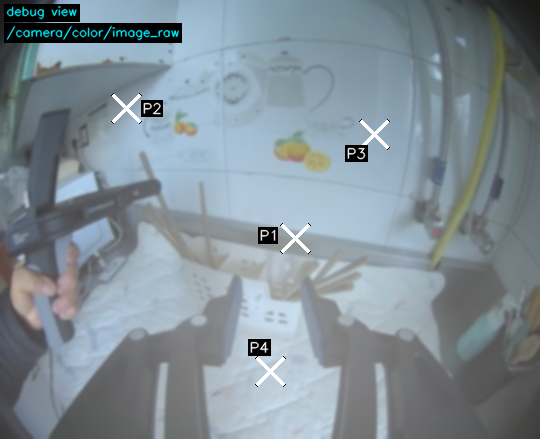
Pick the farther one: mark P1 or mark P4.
mark P1
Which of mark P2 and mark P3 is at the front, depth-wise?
mark P3
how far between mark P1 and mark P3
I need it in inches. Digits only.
9.5
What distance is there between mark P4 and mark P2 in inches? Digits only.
26.5
